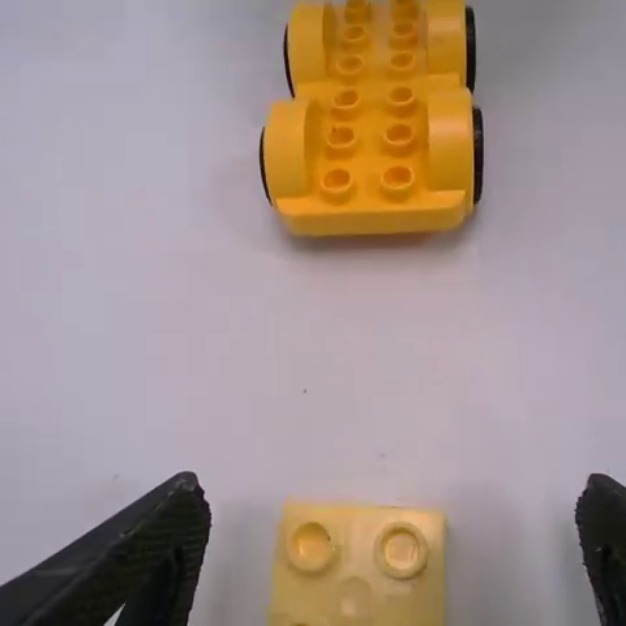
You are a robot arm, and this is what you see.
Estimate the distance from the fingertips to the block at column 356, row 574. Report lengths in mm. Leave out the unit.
14
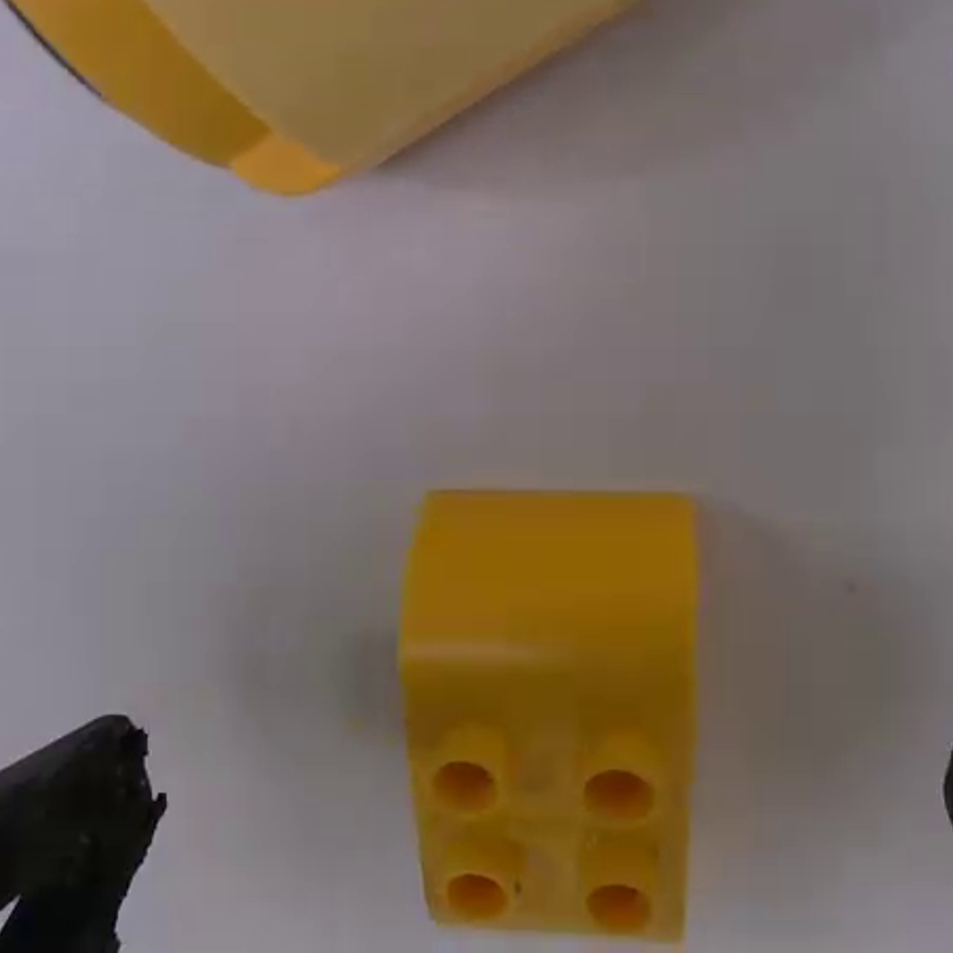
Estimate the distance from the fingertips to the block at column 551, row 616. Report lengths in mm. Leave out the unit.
22
